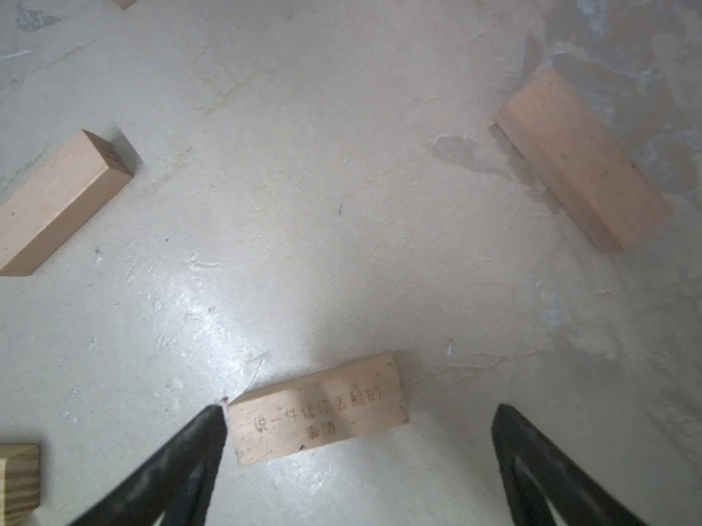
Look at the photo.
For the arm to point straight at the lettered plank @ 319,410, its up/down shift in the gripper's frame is 23 mm down.
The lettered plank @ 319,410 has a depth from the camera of 126 mm.
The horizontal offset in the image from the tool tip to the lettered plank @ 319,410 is 15 mm left.
